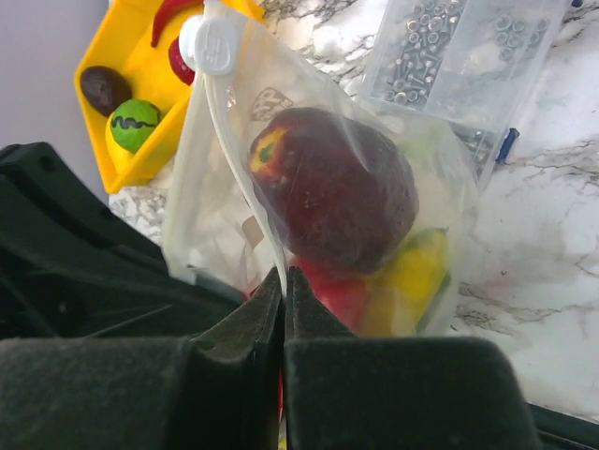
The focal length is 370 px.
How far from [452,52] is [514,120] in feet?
0.269

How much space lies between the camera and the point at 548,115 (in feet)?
0.944

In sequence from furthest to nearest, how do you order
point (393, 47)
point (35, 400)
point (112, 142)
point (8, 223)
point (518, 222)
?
point (112, 142) → point (393, 47) → point (518, 222) → point (8, 223) → point (35, 400)

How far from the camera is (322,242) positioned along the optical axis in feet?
0.575

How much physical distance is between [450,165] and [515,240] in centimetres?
8.3

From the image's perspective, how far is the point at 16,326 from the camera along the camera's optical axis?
15.2 cm

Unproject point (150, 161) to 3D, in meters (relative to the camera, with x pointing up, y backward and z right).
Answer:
(0.100, -0.563, -0.233)

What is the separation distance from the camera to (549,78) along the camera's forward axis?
0.939 feet

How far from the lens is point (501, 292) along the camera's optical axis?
0.313 metres

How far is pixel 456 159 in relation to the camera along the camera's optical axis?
0.320 metres

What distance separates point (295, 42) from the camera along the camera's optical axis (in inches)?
17.01

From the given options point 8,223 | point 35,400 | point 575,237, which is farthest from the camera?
point 575,237

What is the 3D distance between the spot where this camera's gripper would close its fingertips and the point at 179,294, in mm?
53

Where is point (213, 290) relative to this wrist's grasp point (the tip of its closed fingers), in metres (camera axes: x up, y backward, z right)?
(-0.011, -0.028, -0.036)

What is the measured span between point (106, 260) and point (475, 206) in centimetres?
29.1

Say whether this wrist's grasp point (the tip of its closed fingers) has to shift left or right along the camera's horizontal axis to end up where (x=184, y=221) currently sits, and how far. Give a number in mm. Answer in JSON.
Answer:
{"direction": "left", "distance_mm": 46}

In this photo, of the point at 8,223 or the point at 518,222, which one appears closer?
the point at 8,223

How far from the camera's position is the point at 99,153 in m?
0.606

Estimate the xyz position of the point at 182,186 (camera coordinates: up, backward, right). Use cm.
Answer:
(1.7, -15.4, -5.0)

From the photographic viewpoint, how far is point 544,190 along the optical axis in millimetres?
292

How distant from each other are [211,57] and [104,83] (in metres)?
0.580

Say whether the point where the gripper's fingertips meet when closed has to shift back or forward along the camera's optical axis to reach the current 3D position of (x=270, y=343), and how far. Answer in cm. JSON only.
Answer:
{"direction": "back", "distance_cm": 7.1}

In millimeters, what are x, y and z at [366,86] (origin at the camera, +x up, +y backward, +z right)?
(145, -379, 67)

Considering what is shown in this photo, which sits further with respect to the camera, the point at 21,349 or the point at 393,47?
the point at 393,47

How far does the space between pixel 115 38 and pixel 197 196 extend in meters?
0.593

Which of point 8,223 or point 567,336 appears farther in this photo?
point 567,336

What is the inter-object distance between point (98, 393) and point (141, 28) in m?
0.707
